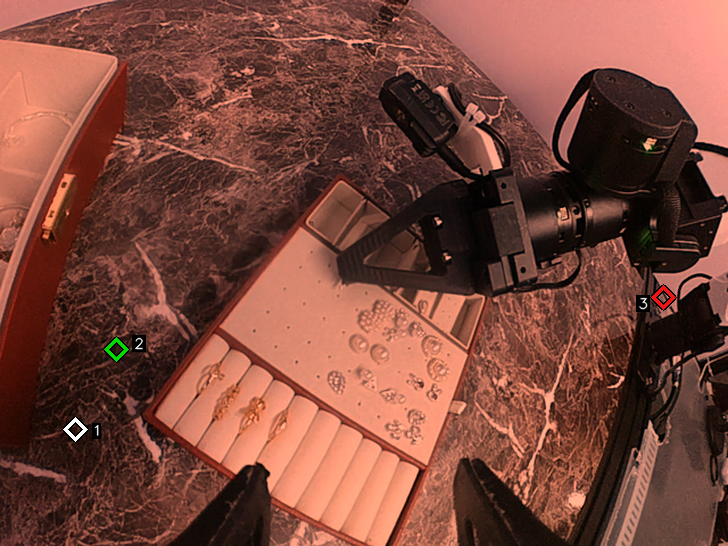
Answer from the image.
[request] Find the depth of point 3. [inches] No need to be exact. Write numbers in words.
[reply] twenty-four inches
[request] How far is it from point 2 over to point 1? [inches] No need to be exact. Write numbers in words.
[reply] two inches
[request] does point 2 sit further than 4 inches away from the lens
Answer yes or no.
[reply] yes
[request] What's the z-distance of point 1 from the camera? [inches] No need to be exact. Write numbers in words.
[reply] six inches
